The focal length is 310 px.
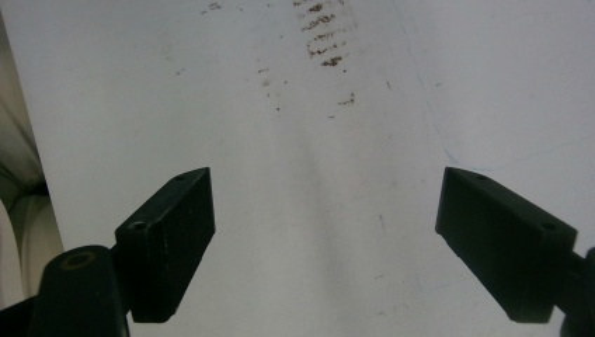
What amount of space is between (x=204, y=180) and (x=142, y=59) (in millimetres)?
192

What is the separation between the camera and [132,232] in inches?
2.59

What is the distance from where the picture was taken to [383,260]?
22.9 cm

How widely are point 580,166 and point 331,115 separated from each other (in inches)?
7.72

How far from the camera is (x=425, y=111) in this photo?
0.775 ft

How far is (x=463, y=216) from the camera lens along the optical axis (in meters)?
0.09

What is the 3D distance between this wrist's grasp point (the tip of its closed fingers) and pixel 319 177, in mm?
121

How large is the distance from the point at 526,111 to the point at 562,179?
5.8 cm

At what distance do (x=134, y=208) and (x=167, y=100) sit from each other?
8.7 centimetres

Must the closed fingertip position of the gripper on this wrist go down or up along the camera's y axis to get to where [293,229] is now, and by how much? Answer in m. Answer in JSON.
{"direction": "down", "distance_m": 0.040}

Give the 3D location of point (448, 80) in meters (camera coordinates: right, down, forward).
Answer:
(0.119, -0.068, 0.238)

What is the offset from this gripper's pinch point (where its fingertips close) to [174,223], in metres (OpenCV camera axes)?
(-0.039, 0.007, -0.036)

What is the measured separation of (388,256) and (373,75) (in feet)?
0.46

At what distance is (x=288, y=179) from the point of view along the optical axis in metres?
0.23

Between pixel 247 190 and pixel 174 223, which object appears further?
pixel 247 190

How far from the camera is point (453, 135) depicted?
23.5 centimetres

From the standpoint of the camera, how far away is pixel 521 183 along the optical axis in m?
0.23

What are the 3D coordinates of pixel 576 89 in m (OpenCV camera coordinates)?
(0.219, -0.062, 0.238)

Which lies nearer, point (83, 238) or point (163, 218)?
point (163, 218)

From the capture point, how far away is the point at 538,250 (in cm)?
6.4

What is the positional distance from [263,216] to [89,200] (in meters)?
0.13

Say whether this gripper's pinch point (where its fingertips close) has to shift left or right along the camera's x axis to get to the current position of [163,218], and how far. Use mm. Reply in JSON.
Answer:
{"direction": "left", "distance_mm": 40}

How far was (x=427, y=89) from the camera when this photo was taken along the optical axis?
0.24 meters

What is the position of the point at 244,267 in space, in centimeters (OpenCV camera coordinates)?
(-3.9, 7.5, 22.9)
